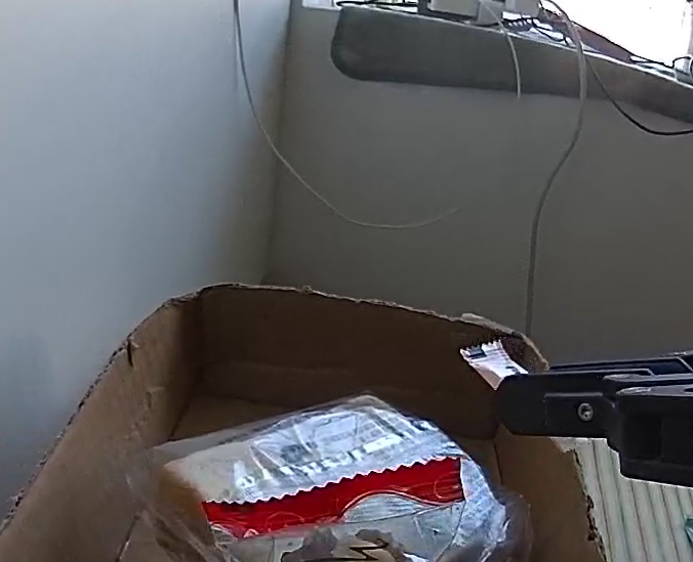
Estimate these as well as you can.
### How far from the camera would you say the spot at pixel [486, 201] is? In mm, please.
Around 679 millimeters

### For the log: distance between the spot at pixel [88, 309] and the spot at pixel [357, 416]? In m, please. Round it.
Around 0.18 meters

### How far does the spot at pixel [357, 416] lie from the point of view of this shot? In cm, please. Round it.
Around 23 centimeters

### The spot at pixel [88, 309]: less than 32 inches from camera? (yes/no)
Yes

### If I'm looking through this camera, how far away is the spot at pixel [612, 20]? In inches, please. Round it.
Around 50 inches

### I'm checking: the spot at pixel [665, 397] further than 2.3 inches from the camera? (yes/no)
Yes

